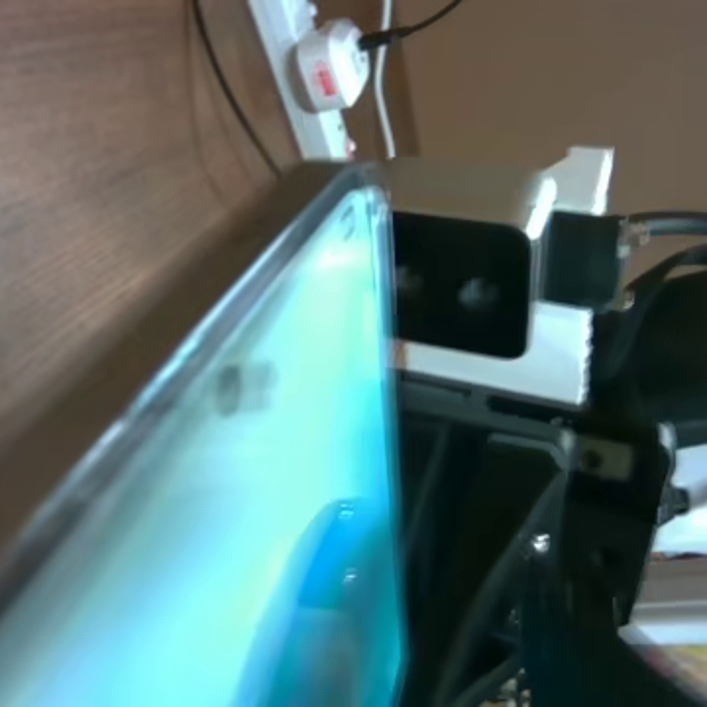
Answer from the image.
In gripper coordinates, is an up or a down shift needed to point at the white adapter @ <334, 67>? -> Up.
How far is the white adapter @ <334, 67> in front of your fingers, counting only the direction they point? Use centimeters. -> 39cm.
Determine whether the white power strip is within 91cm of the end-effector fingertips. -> Yep.
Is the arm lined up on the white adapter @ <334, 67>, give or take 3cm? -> Nope.
